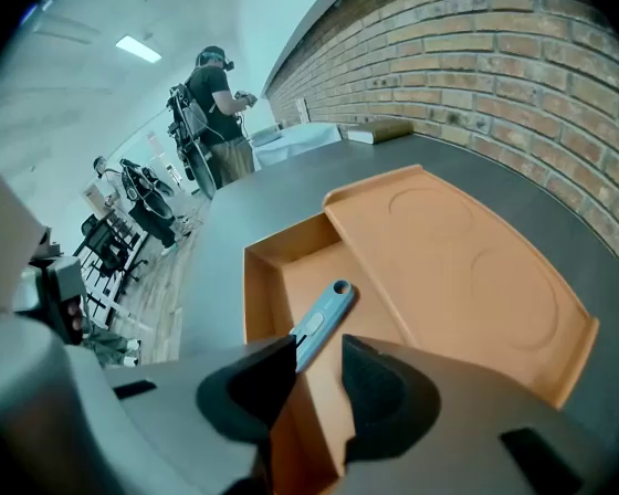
3D distance between the surface at (391,297) and the surface at (417,308) (mm) = 16
real distance the surface at (285,154) to the surface at (226,272) (mm) = 1004
depth reading for the surface at (391,297) (mm) = 88
